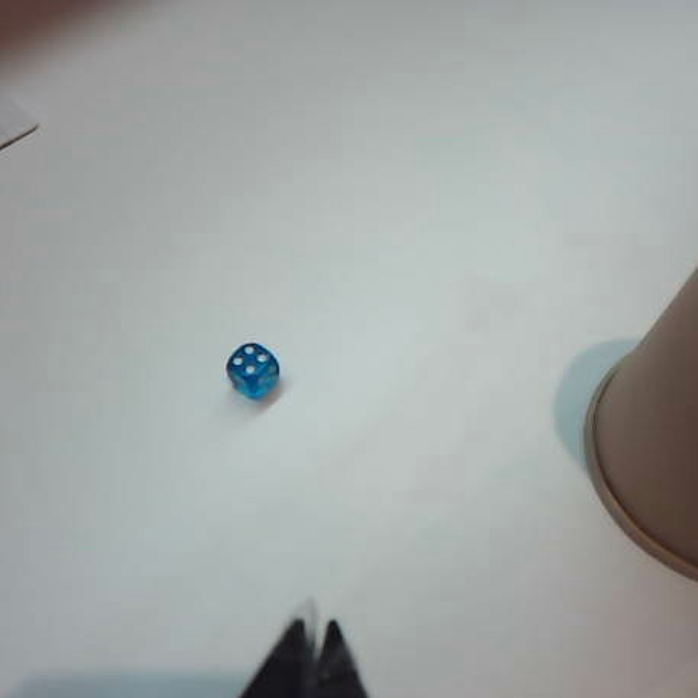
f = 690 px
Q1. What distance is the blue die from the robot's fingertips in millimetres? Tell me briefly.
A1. Looks like 115 mm.

